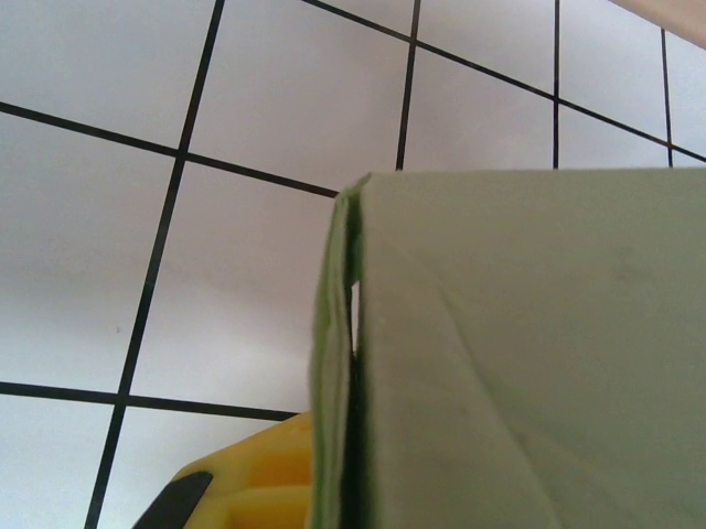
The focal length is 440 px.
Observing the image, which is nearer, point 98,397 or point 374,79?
point 98,397

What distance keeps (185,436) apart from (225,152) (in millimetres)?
117

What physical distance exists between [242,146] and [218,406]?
11.1cm

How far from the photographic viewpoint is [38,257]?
0.158 m

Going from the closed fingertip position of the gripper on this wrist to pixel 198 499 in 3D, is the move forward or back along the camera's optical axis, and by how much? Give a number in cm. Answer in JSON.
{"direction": "back", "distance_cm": 3.6}

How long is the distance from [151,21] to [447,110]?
5.88 inches

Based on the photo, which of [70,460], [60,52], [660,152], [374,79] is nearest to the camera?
[70,460]

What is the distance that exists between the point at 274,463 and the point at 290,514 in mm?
13

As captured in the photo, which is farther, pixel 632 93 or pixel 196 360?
pixel 632 93

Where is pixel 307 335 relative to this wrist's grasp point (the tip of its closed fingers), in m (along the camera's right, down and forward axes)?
(-0.020, -0.005, 0.093)

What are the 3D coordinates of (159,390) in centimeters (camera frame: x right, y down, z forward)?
(-7.2, 4.7, 16.4)

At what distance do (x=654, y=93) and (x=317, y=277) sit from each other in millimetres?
283

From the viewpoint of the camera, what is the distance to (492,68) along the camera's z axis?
25.4 cm

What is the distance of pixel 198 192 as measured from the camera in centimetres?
18.3

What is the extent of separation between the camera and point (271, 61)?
0.206 metres

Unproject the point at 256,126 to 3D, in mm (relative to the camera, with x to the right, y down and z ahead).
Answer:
(-43, -64, 197)

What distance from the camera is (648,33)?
314 mm

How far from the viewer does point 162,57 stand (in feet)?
0.618

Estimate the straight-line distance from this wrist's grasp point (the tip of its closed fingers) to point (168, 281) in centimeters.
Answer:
11.1

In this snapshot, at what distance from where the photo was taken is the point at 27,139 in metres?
0.165

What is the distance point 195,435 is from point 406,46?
0.709 feet

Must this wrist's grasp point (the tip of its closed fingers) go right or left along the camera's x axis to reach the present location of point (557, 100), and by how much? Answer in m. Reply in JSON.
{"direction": "right", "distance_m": 0.127}

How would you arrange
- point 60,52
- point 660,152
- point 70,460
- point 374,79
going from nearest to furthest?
point 70,460 < point 60,52 < point 374,79 < point 660,152

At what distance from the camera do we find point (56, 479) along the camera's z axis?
0.148 meters

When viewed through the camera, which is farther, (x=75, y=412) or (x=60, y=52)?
(x=60, y=52)

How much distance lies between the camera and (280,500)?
0.059m

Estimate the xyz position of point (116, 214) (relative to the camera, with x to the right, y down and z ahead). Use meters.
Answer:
(-0.092, -0.021, 0.170)
